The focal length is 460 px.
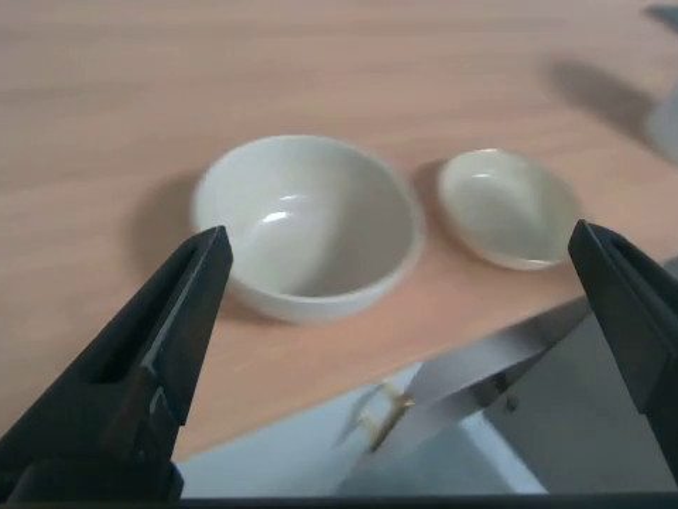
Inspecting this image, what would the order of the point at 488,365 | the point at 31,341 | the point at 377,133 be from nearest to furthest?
the point at 31,341 → the point at 377,133 → the point at 488,365

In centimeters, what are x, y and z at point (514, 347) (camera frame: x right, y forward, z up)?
(29.6, 75.5, -15.5)

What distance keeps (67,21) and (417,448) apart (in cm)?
96.9

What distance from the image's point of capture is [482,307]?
33.7 cm

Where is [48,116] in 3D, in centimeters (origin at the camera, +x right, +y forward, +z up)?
(-23.8, 39.6, 11.3)

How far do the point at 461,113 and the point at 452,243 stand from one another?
22.4cm

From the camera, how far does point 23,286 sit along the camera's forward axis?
285 millimetres

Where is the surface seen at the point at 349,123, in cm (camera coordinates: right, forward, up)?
(1.2, 47.2, 13.3)

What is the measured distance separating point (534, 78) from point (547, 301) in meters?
0.433

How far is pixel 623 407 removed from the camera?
2.234ft

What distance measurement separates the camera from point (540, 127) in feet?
1.808

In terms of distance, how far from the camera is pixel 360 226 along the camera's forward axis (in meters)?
0.348

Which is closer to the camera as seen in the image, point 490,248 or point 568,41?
point 490,248

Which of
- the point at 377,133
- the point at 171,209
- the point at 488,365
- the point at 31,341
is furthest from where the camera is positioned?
the point at 488,365

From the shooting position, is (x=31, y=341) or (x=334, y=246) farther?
(x=334, y=246)

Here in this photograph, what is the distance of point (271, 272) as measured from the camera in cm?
32.3

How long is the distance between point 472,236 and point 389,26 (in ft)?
1.440

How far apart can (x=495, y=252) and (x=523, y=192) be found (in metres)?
0.118

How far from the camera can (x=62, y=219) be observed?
325 mm

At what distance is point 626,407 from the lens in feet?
2.222

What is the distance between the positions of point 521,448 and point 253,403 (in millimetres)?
831

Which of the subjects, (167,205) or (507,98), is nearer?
(167,205)

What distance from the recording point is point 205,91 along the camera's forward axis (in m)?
0.464
